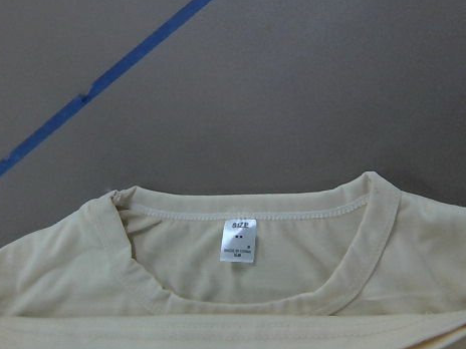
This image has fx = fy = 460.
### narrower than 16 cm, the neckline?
Yes

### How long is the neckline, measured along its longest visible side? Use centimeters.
17.6

